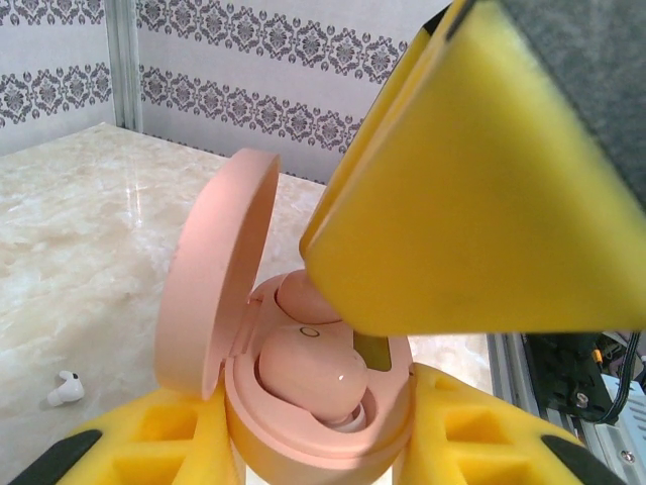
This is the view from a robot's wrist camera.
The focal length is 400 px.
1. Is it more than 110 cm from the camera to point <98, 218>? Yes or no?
no
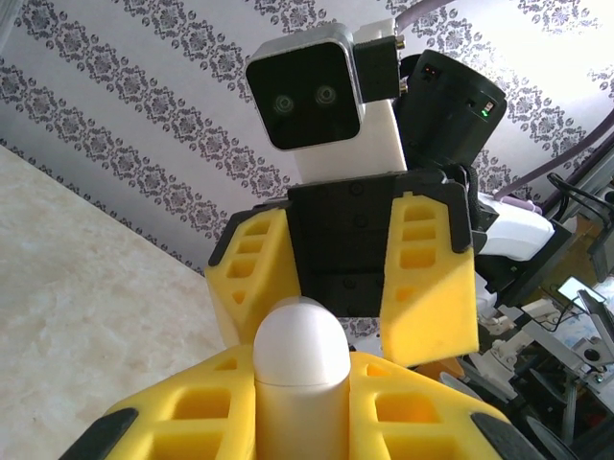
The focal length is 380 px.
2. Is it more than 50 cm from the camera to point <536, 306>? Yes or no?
yes
